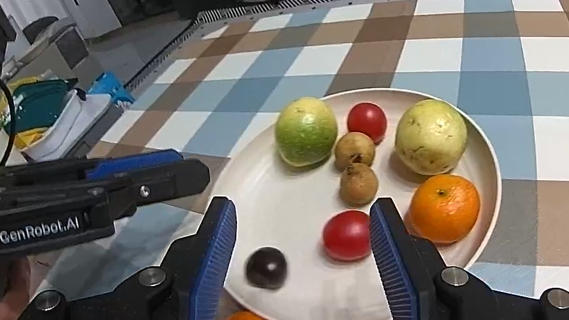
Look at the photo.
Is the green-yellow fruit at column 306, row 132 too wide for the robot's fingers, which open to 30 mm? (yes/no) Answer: yes
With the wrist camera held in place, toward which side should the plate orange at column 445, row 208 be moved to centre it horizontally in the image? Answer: left
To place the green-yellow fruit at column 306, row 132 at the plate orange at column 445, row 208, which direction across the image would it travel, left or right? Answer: right
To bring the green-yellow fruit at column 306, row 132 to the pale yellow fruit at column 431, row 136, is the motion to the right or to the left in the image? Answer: right
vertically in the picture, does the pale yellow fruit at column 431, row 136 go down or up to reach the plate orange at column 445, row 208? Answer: down
